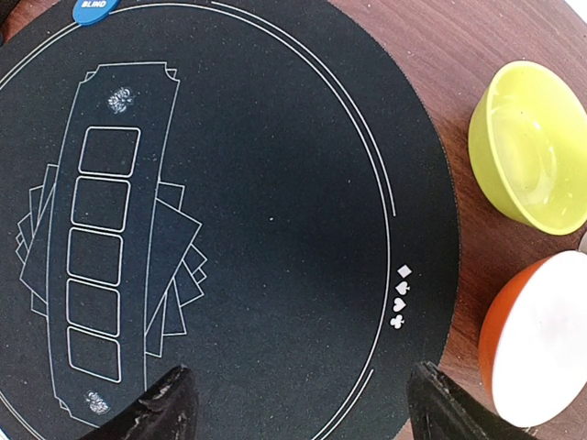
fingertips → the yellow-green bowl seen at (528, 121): 9.2 inches
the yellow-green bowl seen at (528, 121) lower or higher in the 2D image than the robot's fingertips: higher
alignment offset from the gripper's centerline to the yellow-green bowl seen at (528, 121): 6.9 inches right and 3.2 inches up
